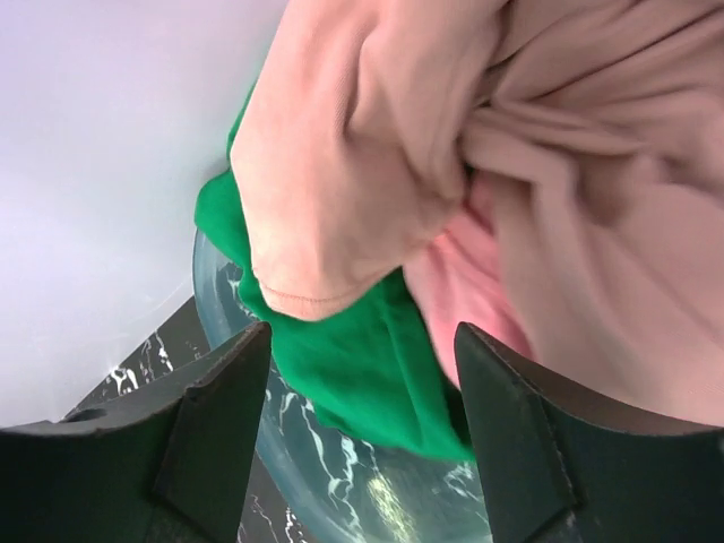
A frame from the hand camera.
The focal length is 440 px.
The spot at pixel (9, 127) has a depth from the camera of 17.7 centimeters.
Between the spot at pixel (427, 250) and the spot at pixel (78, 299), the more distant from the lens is the spot at pixel (78, 299).
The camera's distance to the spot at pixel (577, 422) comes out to 6.8 centimeters.
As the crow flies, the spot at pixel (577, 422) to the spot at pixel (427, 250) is 14.8 centimeters.
